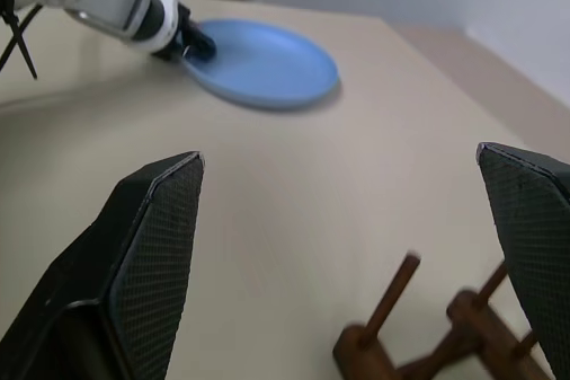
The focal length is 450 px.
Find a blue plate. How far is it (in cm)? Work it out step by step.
Location: (268, 67)
Edges: (217, 55), (335, 84)
Span in pixels = √((335 - 217)² + (84 - 55)²) = 122 px
Physical span ≈ 14.4 cm
Depth = focal length × physical span / span in pixels = 450 × 14.4 / 122 = 53.1 cm
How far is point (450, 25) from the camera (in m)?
0.898
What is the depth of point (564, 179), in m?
0.074
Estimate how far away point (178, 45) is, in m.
0.469
